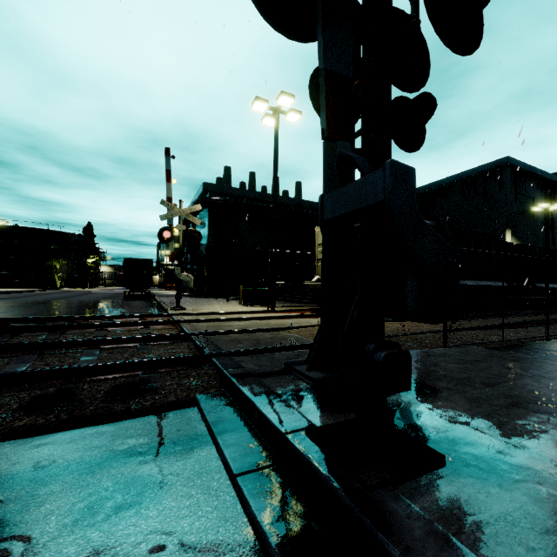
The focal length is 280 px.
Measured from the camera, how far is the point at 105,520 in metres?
1.71

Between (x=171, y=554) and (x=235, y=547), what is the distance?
0.34 metres

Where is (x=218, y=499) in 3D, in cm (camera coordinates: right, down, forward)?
(-41, 151, 190)

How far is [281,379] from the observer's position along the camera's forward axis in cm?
359

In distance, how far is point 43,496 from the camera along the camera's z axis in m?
1.89

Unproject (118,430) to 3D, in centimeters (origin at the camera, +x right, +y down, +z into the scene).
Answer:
(-158, 151, 276)

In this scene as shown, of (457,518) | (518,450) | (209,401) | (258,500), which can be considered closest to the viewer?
(457,518)

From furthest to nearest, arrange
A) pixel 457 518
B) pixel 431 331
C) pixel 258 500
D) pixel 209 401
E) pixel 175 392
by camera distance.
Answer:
pixel 431 331
pixel 175 392
pixel 209 401
pixel 258 500
pixel 457 518

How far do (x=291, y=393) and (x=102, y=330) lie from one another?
6460 mm

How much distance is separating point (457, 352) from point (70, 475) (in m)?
5.97

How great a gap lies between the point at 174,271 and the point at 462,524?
12854 mm

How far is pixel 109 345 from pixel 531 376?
7.15 metres

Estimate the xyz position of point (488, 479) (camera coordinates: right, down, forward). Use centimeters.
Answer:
(132, 127, 175)

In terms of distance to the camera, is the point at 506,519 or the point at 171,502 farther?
the point at 171,502

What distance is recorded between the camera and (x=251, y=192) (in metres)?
27.5

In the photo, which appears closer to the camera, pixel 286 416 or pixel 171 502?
pixel 171 502

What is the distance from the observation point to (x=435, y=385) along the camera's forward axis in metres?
3.44

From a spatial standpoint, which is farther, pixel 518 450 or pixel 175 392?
pixel 175 392

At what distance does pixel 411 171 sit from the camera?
1744mm

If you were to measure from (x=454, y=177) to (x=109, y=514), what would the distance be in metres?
42.8

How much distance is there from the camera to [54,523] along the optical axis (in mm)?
1683

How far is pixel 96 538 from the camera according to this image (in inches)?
62.6

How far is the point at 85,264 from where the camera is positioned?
66625mm
